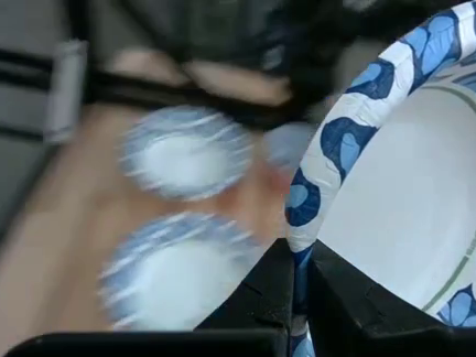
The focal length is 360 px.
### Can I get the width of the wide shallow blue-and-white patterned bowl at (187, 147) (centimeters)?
Around 20.4 cm

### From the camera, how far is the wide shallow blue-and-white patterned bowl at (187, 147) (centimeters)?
Around 60.6 cm

